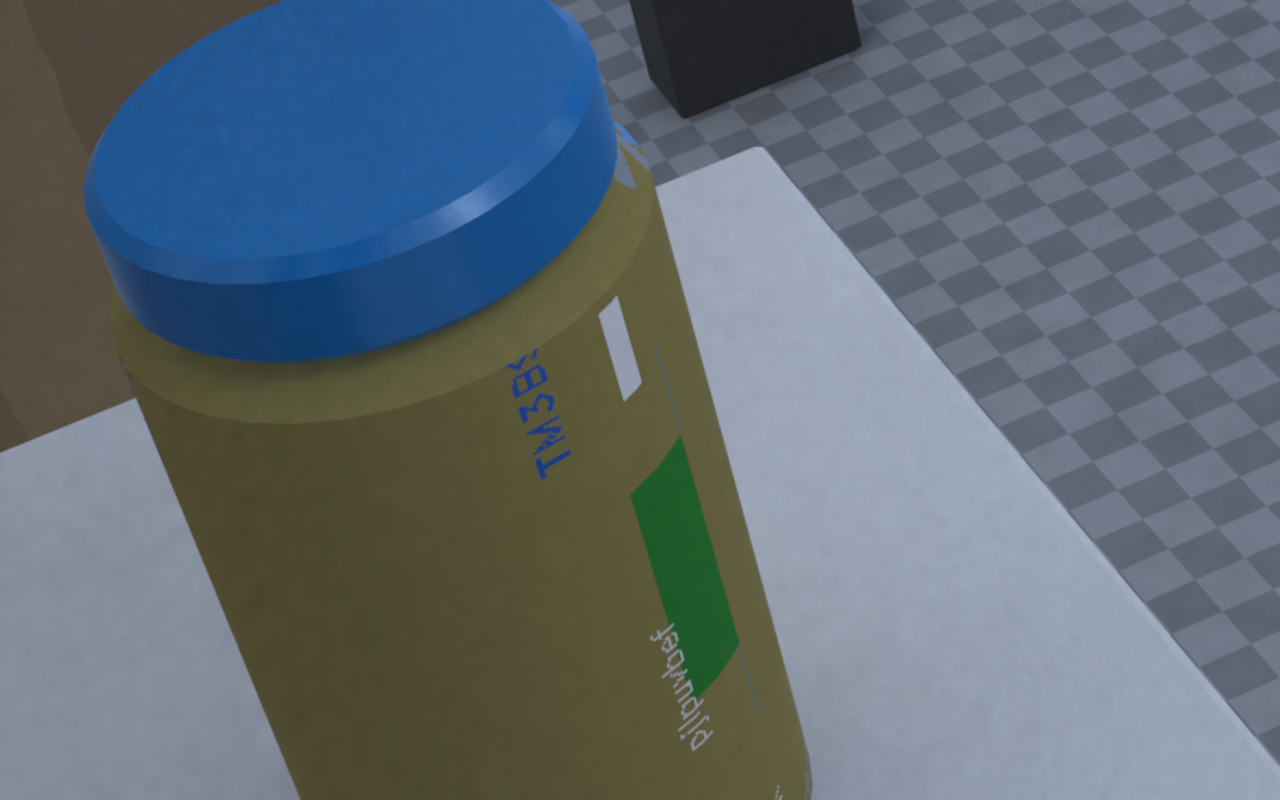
> What's the camera's distance to the jar at 440,410? Reply in plain English.
Depth: 14.4 inches.
> Give the 3D distance separating the point at 704,681 and the jar at 440,410. Reply in plain English.
It comes to 2.5 inches.
> Which is nearer to us in this shot, the point at 668,462 or the point at 1110,199? Reply in plain English.
The point at 668,462.
> Looking at this photo, what's the depth of the point at 704,681? Reply in plain English.
Approximately 16.0 inches.
> For this photo, is the point at 1172,561 or the point at 439,132 closer to the camera? Reply in plain English.
The closer one is the point at 439,132.
> What's the depth of the point at 240,631 in this frame? Reply in plain English.
Maybe 15.9 inches.
